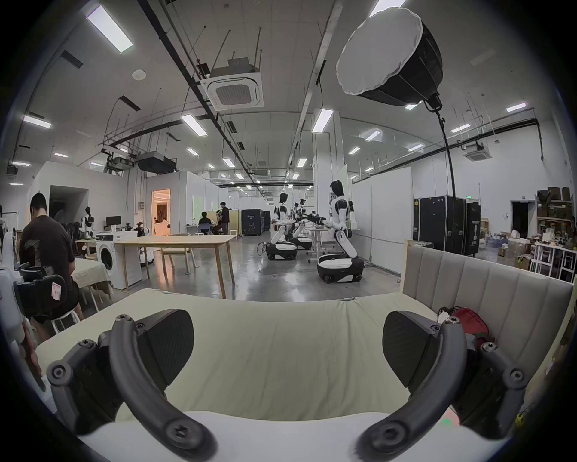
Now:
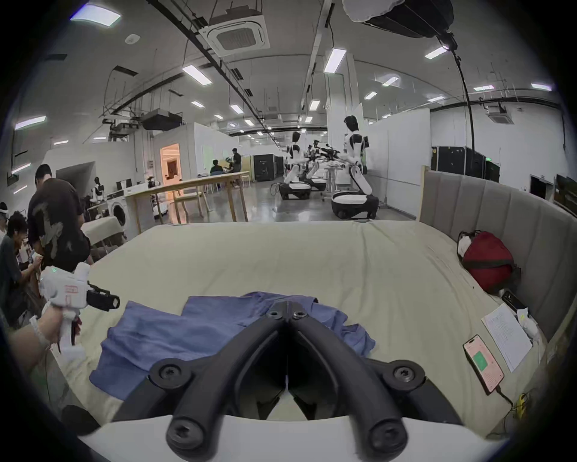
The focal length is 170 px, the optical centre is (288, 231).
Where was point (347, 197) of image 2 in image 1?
[333, 261]
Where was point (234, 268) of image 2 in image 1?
[230, 359]
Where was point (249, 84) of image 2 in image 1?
[242, 138]
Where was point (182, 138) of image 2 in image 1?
[174, 185]
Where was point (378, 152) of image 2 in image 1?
[362, 211]
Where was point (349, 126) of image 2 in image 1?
[335, 191]
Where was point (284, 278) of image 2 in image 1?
[276, 371]
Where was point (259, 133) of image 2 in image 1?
[248, 186]
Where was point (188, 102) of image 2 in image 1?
[183, 149]
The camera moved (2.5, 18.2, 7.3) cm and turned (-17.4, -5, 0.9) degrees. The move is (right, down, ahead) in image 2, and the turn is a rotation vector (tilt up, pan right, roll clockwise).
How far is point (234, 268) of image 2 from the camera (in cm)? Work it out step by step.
Match in image 1: (230, 359)
Lens distortion: too large to triangulate
Estimated depth ≈ 57.0 cm
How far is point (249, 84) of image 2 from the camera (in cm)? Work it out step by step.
Match in image 1: (242, 138)
Lens distortion: too large to triangulate
Estimated depth ≈ 569.6 cm
